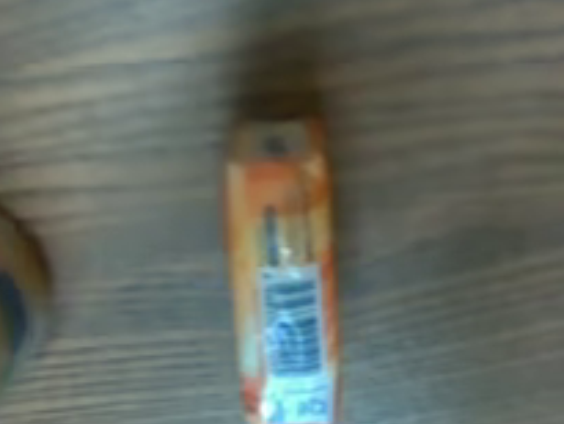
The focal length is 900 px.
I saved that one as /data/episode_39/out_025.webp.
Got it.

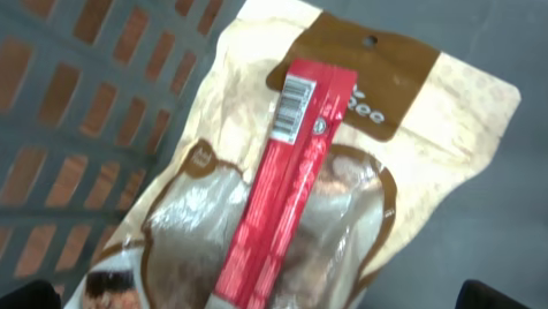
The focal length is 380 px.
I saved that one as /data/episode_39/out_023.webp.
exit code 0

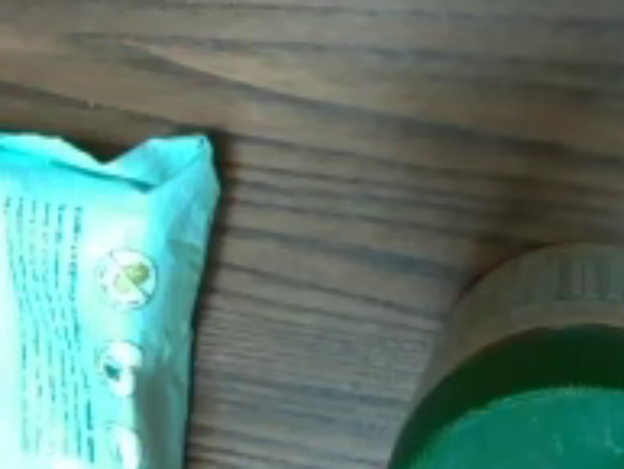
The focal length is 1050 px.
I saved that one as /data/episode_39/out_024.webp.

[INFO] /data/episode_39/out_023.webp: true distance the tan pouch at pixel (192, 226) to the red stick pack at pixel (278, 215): 5.3 cm
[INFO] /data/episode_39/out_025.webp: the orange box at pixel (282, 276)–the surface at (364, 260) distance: 6.2 cm
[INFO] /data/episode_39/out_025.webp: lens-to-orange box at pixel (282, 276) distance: 21.5 cm
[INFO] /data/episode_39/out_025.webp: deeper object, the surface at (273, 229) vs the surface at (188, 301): the surface at (188, 301)
